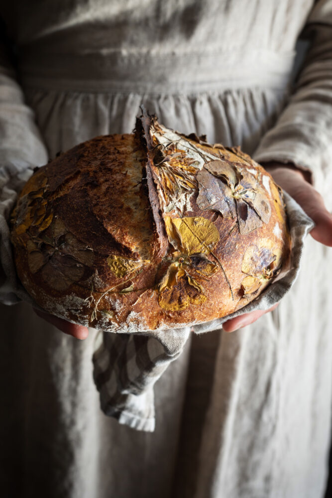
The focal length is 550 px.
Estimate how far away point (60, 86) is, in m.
0.632
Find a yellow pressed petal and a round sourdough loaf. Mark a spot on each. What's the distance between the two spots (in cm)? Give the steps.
Yellow pressed petal: pixel (192, 234), depth ≈ 43.9 cm
Round sourdough loaf: pixel (149, 230), depth ≈ 43.3 cm
Difference across the image ≈ 3.5 cm
Depth difference = 43.9 - 43.3 = 0.6 cm
Distance = √(difference across the image² + depth difference²) = √(3.5² + 0.6²) = 3.6 cm
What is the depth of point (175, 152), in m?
0.465
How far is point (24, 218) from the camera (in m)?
0.470
